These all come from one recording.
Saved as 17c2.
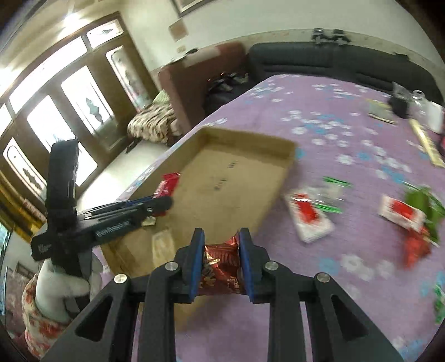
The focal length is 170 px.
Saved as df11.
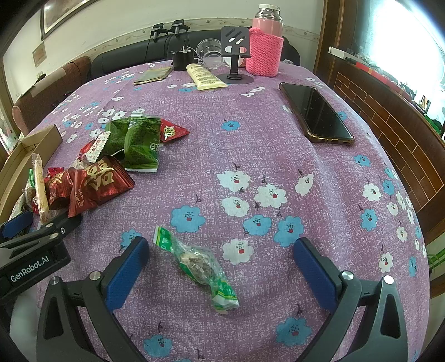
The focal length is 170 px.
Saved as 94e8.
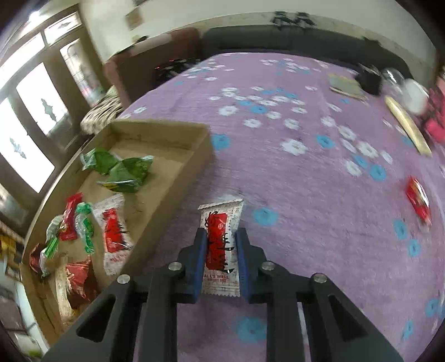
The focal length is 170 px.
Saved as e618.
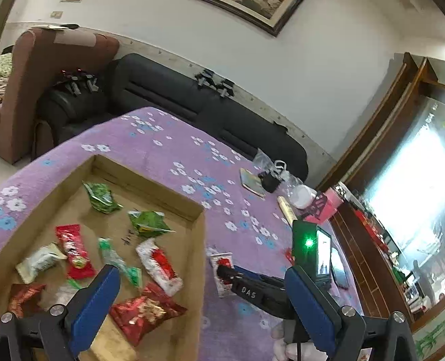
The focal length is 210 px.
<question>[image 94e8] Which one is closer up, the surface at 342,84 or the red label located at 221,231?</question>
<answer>the red label located at 221,231</answer>
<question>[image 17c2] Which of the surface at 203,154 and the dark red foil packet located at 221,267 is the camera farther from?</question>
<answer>the surface at 203,154</answer>
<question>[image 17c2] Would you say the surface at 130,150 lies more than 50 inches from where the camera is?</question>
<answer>yes</answer>
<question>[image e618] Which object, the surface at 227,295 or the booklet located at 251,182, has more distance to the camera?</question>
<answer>the booklet located at 251,182</answer>
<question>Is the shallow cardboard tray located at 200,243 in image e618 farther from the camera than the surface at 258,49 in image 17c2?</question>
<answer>no</answer>
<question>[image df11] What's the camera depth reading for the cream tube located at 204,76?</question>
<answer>10.5 inches</answer>
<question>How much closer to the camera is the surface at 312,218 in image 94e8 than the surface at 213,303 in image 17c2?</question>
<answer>1.3 inches</answer>
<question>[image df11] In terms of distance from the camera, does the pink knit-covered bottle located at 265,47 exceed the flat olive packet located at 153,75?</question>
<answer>no</answer>
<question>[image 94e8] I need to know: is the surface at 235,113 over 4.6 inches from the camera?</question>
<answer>yes</answer>
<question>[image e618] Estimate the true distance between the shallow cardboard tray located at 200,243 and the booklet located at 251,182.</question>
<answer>15.1 inches</answer>
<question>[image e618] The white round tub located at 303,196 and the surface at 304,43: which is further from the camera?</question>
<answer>the surface at 304,43</answer>
